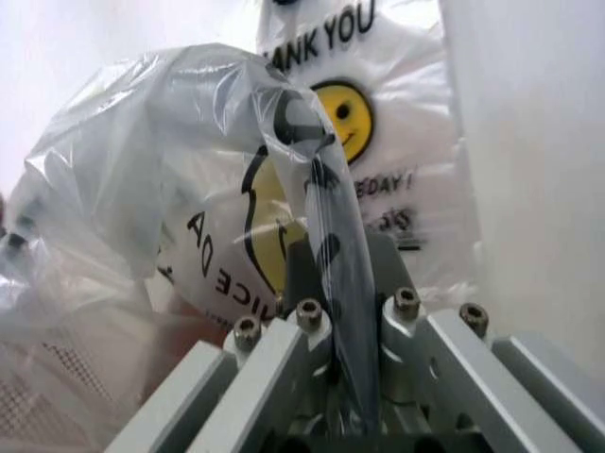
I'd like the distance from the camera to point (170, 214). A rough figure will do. 0.15 m
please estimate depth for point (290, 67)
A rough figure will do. 0.36 m
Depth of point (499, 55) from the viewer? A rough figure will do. 0.36 m
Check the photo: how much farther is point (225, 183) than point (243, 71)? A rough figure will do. 0.02 m
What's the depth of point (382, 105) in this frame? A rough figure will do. 0.37 m
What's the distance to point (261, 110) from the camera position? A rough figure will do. 0.11 m
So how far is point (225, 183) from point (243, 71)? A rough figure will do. 0.04 m
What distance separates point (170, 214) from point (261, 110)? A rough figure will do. 0.07 m
